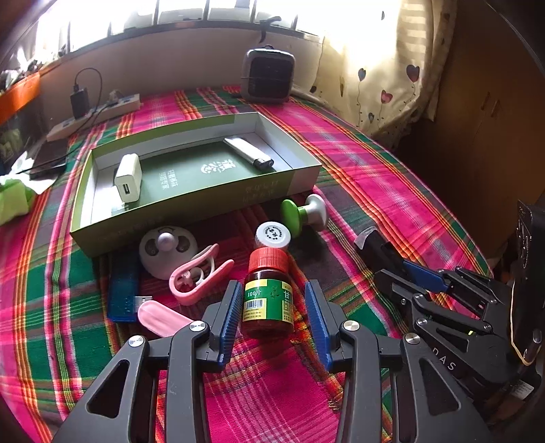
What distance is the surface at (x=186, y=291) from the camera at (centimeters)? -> 12.5 centimeters.
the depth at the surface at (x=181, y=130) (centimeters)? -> Depth: 23.0 centimeters.
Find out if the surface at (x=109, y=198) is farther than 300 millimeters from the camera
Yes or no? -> No.
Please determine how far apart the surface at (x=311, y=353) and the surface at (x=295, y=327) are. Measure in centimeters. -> Close to 2.2 centimeters.
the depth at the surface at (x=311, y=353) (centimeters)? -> Roughly 12.2 centimeters.
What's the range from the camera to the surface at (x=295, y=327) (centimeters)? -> About 13.3 centimeters.
